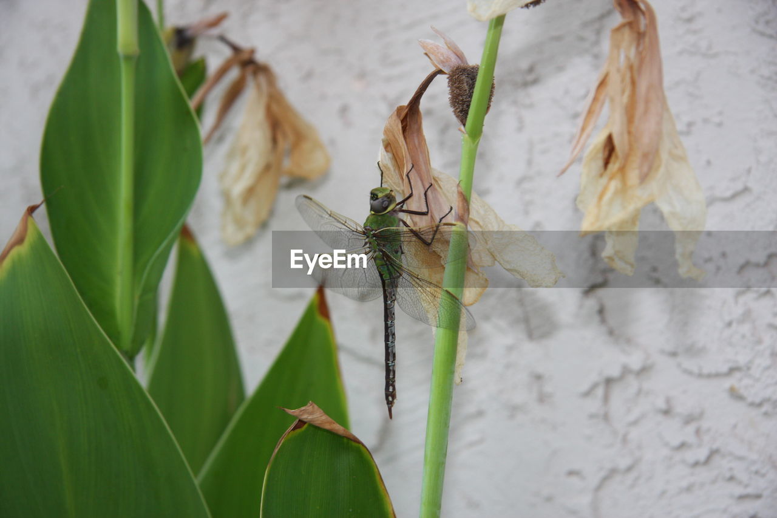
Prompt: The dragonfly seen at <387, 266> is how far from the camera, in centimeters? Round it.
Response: 22 cm

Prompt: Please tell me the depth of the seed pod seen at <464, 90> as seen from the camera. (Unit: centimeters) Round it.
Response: 17 cm

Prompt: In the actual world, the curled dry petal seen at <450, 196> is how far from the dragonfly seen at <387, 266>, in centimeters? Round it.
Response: 5 cm

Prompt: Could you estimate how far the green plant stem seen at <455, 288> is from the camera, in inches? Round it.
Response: 7 in

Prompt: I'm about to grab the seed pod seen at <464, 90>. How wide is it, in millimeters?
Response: 13 mm

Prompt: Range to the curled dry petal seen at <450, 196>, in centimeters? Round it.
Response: 19 cm

